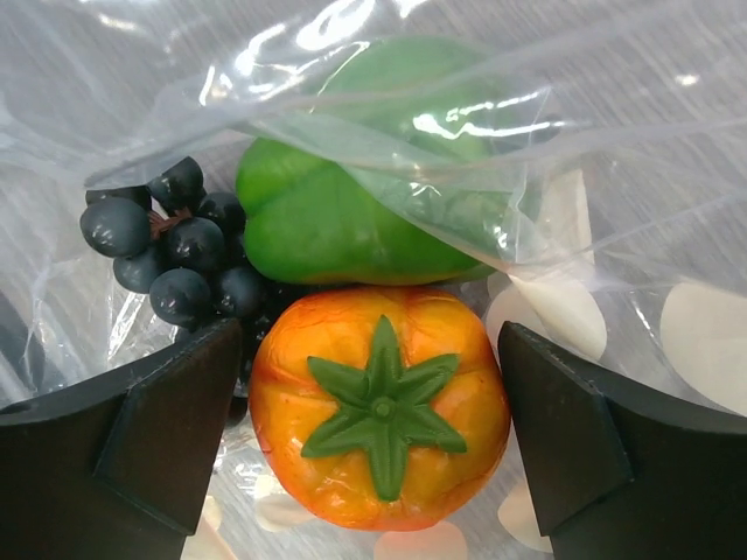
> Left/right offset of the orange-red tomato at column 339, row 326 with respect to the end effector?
left: 7 millimetres
